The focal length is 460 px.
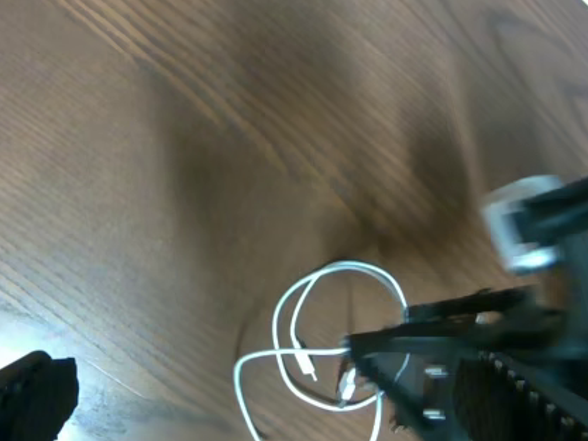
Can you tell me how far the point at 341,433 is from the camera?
1.173ft

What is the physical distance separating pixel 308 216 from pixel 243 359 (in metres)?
0.119

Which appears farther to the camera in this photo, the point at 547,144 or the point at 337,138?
the point at 547,144

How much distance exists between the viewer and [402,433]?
1.234 ft

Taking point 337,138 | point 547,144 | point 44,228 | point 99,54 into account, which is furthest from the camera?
point 547,144

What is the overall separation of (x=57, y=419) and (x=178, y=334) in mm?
232

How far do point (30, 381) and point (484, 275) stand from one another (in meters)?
0.400

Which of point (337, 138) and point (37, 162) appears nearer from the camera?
point (37, 162)

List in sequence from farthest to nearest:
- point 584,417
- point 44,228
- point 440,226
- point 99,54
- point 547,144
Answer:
1. point 547,144
2. point 440,226
3. point 99,54
4. point 44,228
5. point 584,417

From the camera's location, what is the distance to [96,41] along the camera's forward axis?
0.318 metres

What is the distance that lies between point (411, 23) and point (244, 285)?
276 mm

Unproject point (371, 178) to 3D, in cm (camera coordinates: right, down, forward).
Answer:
(6.4, -3.5, 38.6)

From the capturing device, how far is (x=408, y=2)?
41.5cm

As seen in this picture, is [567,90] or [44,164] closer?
[44,164]

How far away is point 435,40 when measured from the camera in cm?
42.2

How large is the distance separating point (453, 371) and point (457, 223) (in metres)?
0.230

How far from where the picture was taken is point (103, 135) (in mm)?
315

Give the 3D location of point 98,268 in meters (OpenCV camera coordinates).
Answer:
(-0.134, 0.033, 0.306)

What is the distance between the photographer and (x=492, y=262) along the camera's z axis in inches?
16.61

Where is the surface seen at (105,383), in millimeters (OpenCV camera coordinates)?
(-127, 110, 301)

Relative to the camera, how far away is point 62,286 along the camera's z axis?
0.297 m

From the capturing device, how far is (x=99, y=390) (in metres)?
0.300

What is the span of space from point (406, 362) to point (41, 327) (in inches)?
9.04
